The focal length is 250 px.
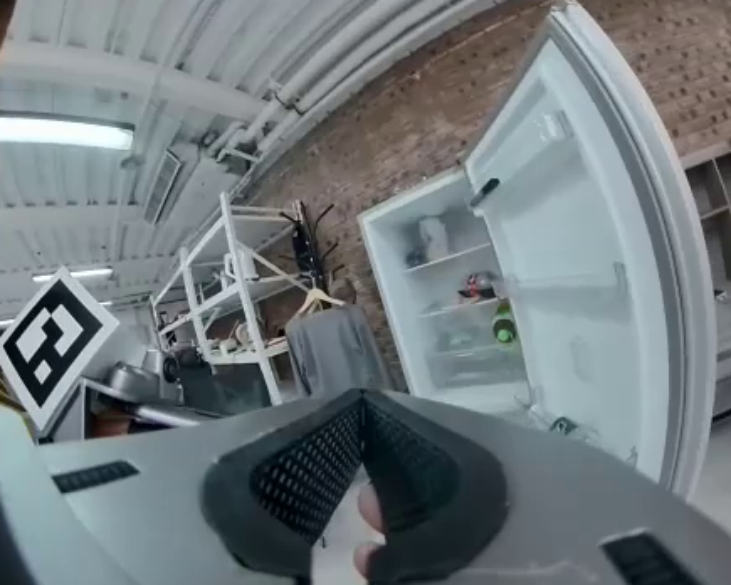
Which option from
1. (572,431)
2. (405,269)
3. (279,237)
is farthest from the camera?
(279,237)

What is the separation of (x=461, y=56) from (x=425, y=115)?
42.1 centimetres

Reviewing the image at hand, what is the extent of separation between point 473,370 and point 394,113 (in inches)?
58.79

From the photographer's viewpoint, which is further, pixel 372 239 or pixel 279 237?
pixel 279 237

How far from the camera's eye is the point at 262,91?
4.896 feet

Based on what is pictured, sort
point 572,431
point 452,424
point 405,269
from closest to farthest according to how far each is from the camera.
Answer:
point 452,424 < point 572,431 < point 405,269

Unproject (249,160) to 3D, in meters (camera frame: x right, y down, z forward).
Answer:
(-1.063, -1.195, 2.012)

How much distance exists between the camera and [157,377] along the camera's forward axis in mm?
130

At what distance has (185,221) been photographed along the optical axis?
2.575 metres

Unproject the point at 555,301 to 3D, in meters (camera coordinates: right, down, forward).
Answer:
(0.391, 0.024, 0.453)

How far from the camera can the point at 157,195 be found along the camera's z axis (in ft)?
6.493

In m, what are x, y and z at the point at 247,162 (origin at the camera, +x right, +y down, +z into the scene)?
(-1.085, -1.187, 2.024)

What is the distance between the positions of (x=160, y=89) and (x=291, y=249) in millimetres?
1492

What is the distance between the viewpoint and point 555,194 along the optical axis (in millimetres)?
350

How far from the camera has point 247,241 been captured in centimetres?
189.8

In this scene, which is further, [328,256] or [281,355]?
[281,355]

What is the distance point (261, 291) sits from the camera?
6.274 feet

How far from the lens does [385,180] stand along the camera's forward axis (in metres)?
1.464

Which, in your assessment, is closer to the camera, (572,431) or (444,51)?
(572,431)

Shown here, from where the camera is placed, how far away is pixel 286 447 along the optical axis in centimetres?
6.9

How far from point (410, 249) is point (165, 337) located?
4.071 meters

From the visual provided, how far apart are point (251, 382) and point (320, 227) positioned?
1185 millimetres

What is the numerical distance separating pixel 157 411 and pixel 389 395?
11.7 cm
